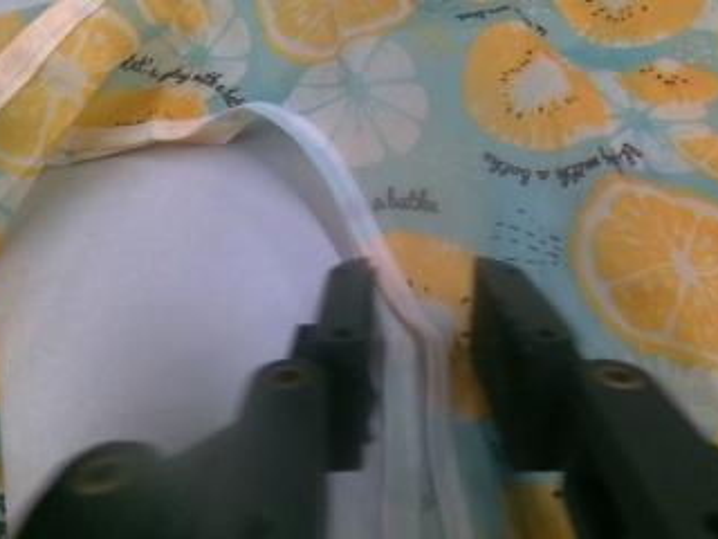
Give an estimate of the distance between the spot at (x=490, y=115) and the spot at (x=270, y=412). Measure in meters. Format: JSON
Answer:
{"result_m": 0.102}
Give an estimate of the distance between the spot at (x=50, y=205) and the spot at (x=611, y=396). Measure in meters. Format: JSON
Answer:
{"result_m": 0.145}
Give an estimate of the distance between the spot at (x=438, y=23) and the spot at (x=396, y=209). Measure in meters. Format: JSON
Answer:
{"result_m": 0.079}
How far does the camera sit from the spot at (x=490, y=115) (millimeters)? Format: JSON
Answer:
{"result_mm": 131}
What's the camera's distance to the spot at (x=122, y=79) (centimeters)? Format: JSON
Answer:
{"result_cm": 16.0}
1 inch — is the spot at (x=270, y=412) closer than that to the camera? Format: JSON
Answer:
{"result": false}
